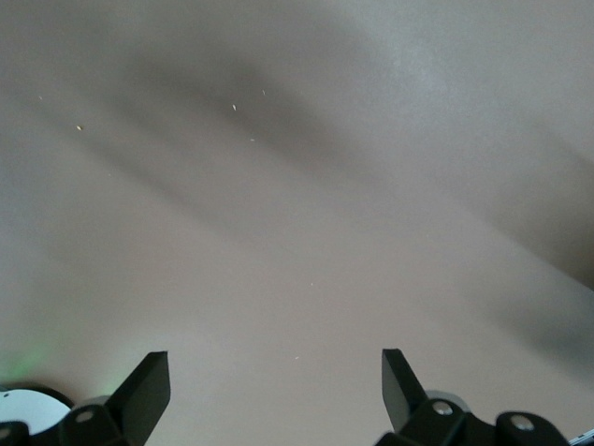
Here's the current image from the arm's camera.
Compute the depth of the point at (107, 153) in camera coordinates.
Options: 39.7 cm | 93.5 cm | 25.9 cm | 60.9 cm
39.7 cm
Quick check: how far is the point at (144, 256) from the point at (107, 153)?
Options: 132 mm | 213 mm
132 mm
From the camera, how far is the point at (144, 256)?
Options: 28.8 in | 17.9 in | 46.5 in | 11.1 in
17.9 in
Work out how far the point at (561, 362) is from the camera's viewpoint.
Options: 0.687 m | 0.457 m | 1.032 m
0.457 m
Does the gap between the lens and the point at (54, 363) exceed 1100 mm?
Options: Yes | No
No
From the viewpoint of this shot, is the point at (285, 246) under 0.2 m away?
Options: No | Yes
No
